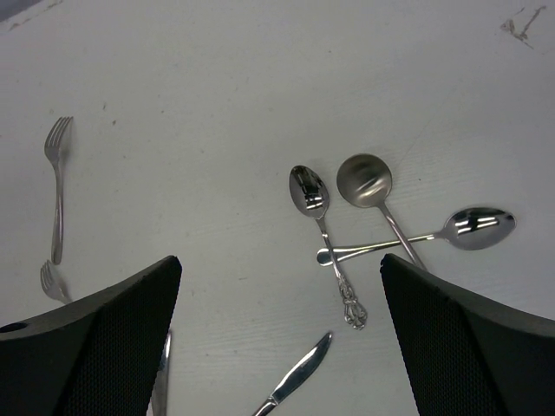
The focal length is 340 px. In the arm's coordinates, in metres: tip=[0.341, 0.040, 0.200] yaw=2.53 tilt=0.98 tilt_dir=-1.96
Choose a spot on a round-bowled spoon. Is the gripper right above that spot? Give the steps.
Round-bowled spoon: at (365, 181)
Spot straight below the gripper: (345, 244)
Gap right in the image ≈ 0.023 m
Gap up in the image ≈ 0.056 m
Image right, in the arm's axes = (cos(yaw), sin(yaw)) = (cos(2.53), sin(2.53)) = (-0.819, 0.574)
Image up, in the arm's axes = (-sin(yaw), cos(yaw)) = (-0.574, -0.819)
Move = gap right × image right + gap up × image up = 0.023 × (-0.819, 0.574) + 0.056 × (-0.574, -0.819) = (-0.051, -0.033) m
Goal = tip + move = (0.341, 0.040) + (-0.051, -0.033) = (0.290, 0.007) m
Distance to move = √((-0.051)² + (-0.033)²) = 0.061 m
Lined up (within 0.02 m)? 0.061 ≥ 0.02, so no
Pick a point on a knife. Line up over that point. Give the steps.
Knife: at (309, 363)
Spot straight below the gripper: (345, 244)
Gap right in the image ≈ -0.037 m
Gap up in the image ≈ -0.116 m
Image right, in the arm's axes = (cos(yaw), sin(yaw)) = (cos(2.53), sin(2.53)) = (-0.819, 0.574)
Image up, in the arm's axes = (-sin(yaw), cos(yaw)) = (-0.574, -0.819)
Move = gap right × image right + gap up × image up = -0.037 × (-0.819, 0.574) + (-0.116) × (-0.574, -0.819) = (0.097, 0.074) m
Goal = tip + move = (0.341, 0.040) + (0.097, 0.074) = (0.438, 0.114) m
Distance to move = √(0.097² + 0.074²) = 0.122 m
Lined up before moving (within 0.02 m)? 0.122 ≥ 0.02, so no
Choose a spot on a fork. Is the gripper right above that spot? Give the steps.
Fork: at (50, 281)
Spot straight below the gripper: (345, 244)
Gap right in the image ≈ -0.378 m
Gap up in the image ≈ -0.050 m
Image right, in the arm's axes = (cos(yaw), sin(yaw)) = (cos(2.53), sin(2.53)) = (-0.819, 0.574)
Image up, in the arm's axes = (-sin(yaw), cos(yaw)) = (-0.574, -0.819)
Move = gap right × image right + gap up × image up = -0.378 × (-0.819, 0.574) + (-0.050) × (-0.574, -0.819) = (0.338, -0.176) m
Goal = tip + move = (0.341, 0.040) + (0.338, -0.176) = (0.679, -0.136) m
Distance to move = √(0.338² + (-0.176)²) = 0.381 m
Lined up (within 0.02 m)? 0.381 ≥ 0.02, so no
